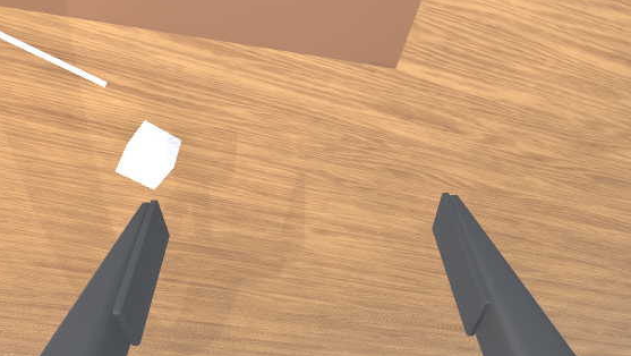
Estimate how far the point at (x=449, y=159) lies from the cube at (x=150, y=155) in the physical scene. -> About 24.5 cm.
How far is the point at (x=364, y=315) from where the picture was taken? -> About 55.7 cm.
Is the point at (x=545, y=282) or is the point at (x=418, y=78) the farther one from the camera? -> The point at (x=545, y=282).
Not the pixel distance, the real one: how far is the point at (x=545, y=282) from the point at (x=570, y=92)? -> About 28.5 cm.
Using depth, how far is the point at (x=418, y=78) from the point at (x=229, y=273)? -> About 29.9 cm.
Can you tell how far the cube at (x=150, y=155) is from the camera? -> About 30.7 cm.
